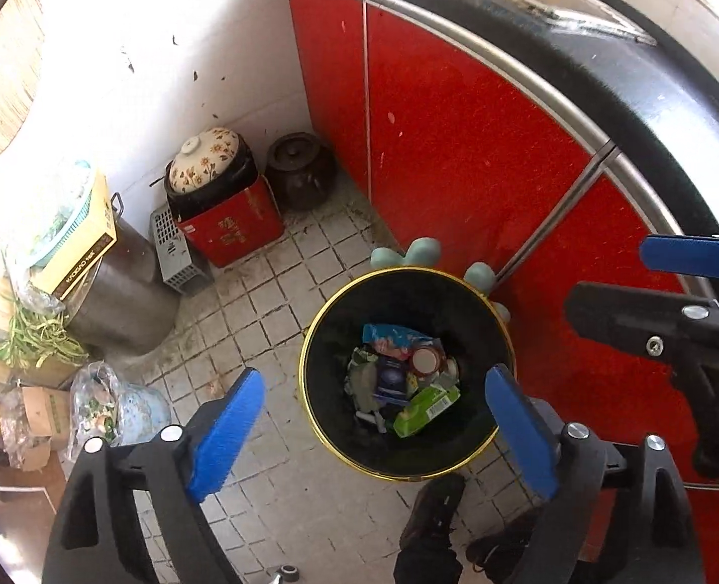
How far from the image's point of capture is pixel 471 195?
0.386 metres

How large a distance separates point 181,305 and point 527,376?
0.995 meters

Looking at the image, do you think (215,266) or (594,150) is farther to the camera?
(215,266)

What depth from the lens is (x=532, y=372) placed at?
458mm

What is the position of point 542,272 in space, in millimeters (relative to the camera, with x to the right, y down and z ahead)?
(221, -23, 327)

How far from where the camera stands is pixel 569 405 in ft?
1.271

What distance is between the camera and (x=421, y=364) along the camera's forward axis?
19.29 inches

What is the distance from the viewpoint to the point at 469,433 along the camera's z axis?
0.338 meters

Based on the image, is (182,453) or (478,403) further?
(478,403)

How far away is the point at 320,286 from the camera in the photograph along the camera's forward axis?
0.904 m

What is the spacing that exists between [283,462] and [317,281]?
1.756 ft

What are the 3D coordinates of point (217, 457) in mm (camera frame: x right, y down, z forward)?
(-41, 47, 72)

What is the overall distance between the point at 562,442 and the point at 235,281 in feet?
3.190

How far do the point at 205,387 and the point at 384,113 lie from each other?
0.852m

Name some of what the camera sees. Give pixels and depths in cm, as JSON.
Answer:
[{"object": "red-rimmed lid", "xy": [424, 360], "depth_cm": 49.1}, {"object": "green packet", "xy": [423, 407], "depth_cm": 44.8}, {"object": "floral pot", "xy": [206, 163], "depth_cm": 65.3}, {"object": "steel pot", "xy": [119, 287], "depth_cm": 62.4}, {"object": "purple toothpaste box", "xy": [391, 380], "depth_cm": 47.4}, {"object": "dark jar", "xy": [300, 169], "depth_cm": 80.7}]

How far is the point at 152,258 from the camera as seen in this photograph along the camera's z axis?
0.782m

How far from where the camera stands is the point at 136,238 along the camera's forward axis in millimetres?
724

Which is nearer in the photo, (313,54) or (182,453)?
(182,453)
